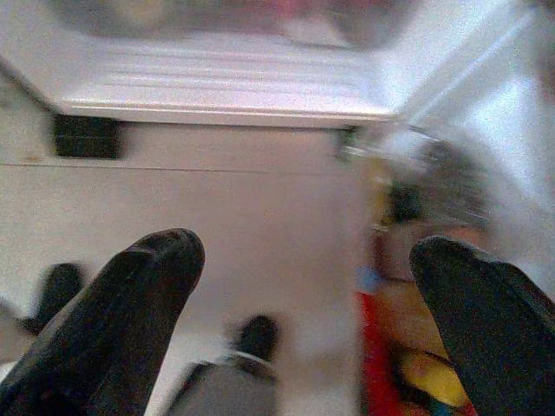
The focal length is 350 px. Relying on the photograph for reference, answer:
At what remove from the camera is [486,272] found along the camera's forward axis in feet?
0.246

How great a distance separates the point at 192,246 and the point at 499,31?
0.421 metres

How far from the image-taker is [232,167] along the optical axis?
2.152 ft

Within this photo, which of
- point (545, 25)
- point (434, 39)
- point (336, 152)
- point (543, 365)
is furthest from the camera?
point (336, 152)

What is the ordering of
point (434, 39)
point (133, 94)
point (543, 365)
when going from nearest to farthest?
point (543, 365), point (434, 39), point (133, 94)

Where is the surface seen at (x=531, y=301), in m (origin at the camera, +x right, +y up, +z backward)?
(0.049, -0.019, -0.066)

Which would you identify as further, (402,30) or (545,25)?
(402,30)

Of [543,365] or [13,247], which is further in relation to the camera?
[13,247]

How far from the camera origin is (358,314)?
24.97 inches

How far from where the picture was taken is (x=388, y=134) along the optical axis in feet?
2.040

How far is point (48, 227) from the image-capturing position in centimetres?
61.4

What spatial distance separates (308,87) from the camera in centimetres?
59.0

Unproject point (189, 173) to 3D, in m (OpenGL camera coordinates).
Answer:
(-0.163, 0.055, -0.647)

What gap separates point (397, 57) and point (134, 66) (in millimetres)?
436

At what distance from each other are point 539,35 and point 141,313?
1.324 ft

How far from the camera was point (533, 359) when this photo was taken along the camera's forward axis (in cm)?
6.3

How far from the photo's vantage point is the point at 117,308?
63mm

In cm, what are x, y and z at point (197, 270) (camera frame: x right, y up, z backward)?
(-2.4, -2.0, -10.4)

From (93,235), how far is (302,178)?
1.288 ft

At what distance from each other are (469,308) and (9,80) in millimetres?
662

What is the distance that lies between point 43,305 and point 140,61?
0.432 m

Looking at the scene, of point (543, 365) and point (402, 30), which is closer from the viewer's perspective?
point (543, 365)

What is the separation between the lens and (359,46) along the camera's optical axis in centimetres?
59.6
